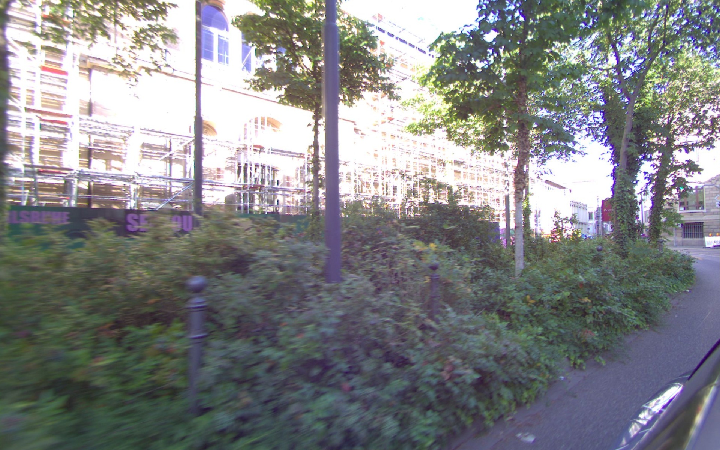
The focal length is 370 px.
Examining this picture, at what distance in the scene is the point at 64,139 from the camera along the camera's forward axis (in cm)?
1691

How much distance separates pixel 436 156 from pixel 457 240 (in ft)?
89.7

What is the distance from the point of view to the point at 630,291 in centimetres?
587

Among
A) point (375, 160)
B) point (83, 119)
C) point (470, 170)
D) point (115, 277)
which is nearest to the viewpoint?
point (115, 277)

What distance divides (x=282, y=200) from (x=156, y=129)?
871 cm

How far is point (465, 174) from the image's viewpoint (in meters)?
39.1

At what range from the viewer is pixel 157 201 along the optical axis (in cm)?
1779

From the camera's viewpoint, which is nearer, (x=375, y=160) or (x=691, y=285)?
(x=691, y=285)

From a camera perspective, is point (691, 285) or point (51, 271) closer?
point (51, 271)

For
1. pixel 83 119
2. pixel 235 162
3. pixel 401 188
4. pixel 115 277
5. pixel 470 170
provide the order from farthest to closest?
pixel 470 170 → pixel 235 162 → pixel 83 119 → pixel 401 188 → pixel 115 277

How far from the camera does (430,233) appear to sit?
678 centimetres

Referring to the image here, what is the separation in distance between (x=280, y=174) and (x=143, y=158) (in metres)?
8.20

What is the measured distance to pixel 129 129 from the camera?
16435mm

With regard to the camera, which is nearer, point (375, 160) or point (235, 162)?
point (235, 162)

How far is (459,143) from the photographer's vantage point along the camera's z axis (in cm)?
1546

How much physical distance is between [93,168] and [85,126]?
2.11 m

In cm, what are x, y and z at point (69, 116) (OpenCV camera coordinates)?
(-1116, -392, 1454)

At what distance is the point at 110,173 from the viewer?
15.5 metres

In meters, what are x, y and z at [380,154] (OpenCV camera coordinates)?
(1.92, -4.82, 28.12)

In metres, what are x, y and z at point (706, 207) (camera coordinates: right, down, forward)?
(41.19, -1.46, 43.68)

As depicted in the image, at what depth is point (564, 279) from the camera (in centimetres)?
510

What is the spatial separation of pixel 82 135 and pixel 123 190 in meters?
3.10

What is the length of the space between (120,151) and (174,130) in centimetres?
351
